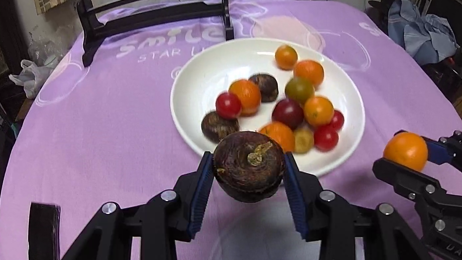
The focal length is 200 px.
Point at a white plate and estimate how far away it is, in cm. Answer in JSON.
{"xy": [210, 72], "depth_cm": 30.7}
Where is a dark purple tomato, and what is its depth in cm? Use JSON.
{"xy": [287, 111], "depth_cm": 22.4}
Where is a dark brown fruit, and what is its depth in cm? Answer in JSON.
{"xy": [249, 162], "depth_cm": 10.5}
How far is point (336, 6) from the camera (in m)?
0.537
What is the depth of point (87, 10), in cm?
32.4
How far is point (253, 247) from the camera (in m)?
0.159
